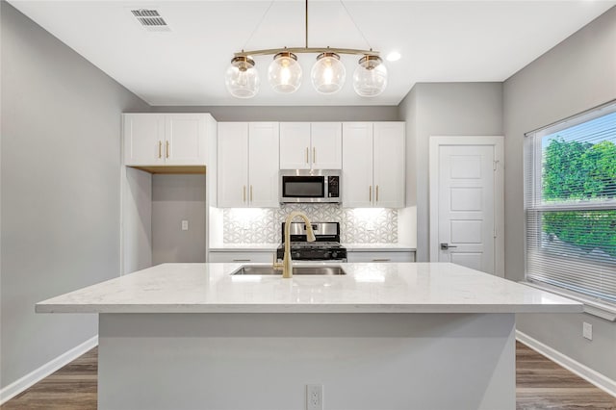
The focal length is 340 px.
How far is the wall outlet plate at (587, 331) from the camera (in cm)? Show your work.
Edges: (587, 322), (587, 339)
Physical size ~ 13.1 cm
Apparent size = 339 - 322 = 17 px
Depth = focal length * physical size / apparent size = 340 * 13.1 / 17 = 262.0 cm
